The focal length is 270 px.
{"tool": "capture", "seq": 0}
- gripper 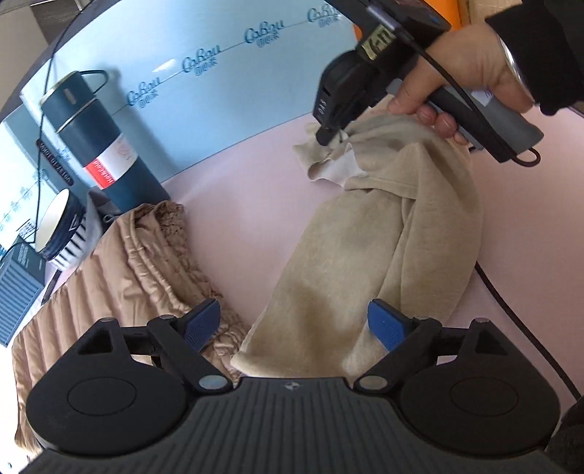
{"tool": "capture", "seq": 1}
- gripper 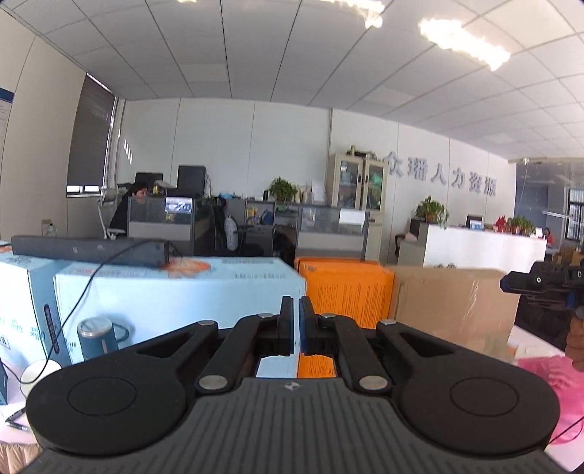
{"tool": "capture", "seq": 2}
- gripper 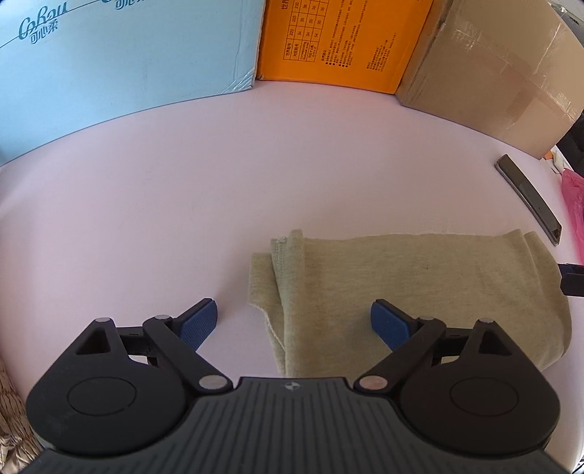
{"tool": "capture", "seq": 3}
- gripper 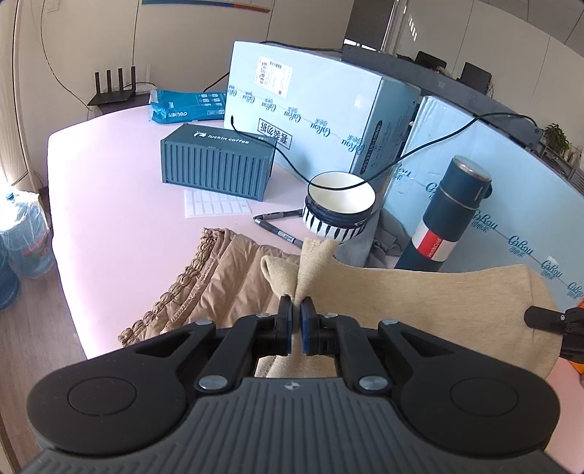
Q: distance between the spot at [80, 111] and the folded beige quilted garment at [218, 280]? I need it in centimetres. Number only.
205.0
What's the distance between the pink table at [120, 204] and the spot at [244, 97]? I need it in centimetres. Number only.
46.1
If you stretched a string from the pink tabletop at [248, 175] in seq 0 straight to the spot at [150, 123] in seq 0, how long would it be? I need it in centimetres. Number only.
16.4
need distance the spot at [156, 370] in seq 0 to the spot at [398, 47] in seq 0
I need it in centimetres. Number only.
20.2
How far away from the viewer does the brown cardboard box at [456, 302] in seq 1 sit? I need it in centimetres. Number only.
55.9
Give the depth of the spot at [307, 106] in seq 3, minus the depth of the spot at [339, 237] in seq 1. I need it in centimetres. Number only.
-190.7
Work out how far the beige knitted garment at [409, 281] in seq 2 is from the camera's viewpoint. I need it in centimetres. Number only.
19.1
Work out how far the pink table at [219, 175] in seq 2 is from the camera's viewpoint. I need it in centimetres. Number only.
21.8
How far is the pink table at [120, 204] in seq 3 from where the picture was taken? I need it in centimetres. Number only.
45.3
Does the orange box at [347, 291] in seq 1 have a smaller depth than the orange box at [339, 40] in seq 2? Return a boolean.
false
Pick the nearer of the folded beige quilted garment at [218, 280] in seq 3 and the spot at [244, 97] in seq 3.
folded beige quilted garment at [218, 280] in seq 3
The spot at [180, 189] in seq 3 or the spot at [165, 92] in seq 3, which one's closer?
spot at [180, 189] in seq 3
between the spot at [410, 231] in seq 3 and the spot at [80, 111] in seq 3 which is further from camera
spot at [80, 111] in seq 3
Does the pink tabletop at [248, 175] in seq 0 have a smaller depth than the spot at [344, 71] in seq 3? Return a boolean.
true
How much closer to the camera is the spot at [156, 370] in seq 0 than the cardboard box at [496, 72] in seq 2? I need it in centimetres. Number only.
19.0
